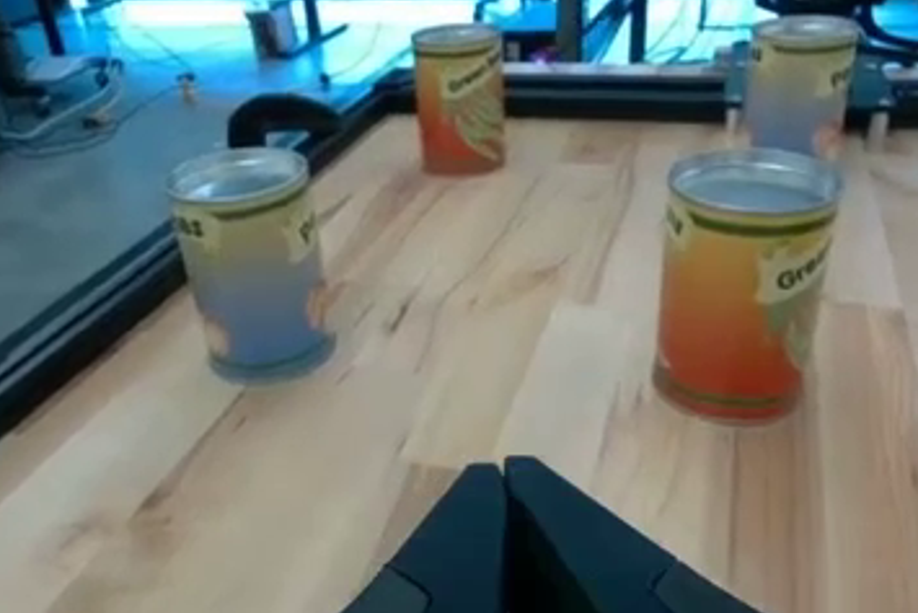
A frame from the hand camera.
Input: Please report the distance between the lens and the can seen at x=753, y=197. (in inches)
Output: 13 in.
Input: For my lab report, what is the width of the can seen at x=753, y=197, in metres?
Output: 0.06 m.
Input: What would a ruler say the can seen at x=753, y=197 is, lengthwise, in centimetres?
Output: 11 cm.
